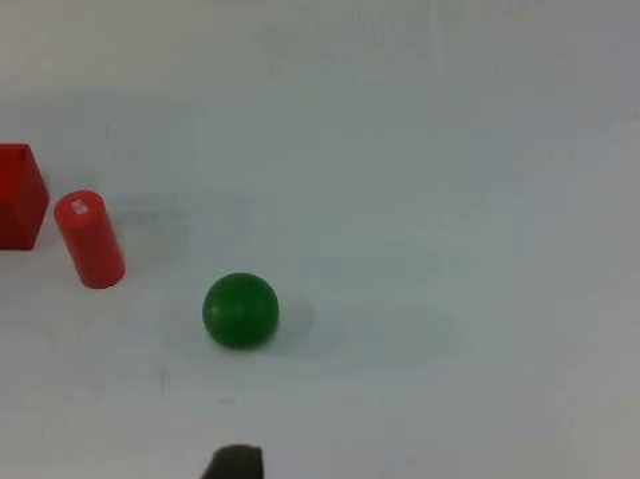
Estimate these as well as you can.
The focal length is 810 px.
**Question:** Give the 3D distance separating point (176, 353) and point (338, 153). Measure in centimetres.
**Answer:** roughly 19.5 cm

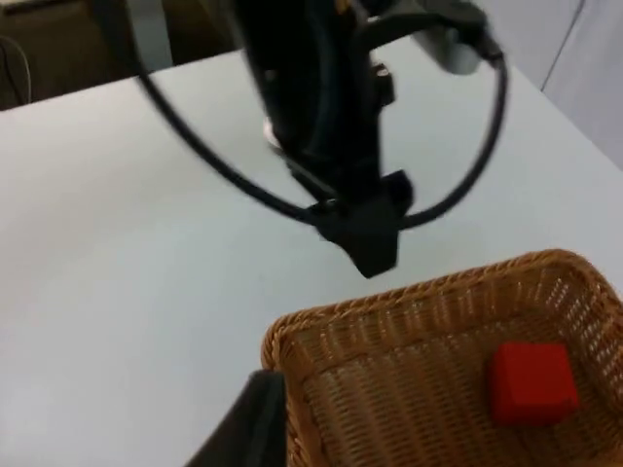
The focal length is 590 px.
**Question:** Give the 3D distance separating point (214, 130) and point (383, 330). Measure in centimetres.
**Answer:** roughly 30.7 cm

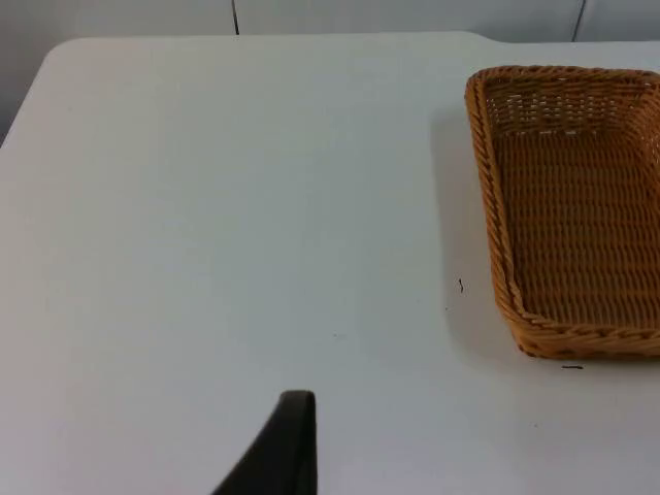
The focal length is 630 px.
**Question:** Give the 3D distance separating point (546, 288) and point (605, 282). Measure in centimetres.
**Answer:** roughly 4.6 cm

